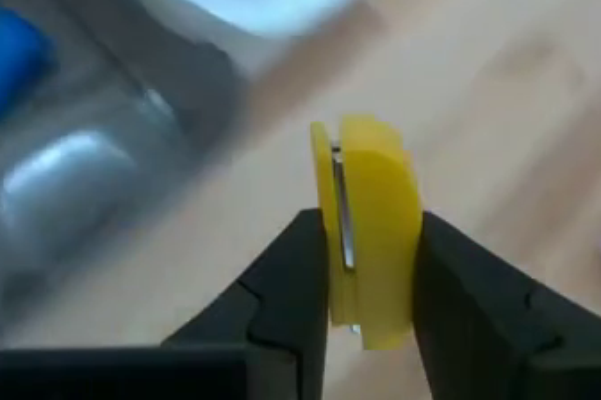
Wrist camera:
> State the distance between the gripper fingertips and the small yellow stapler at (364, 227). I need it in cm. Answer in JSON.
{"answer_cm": 1.8}
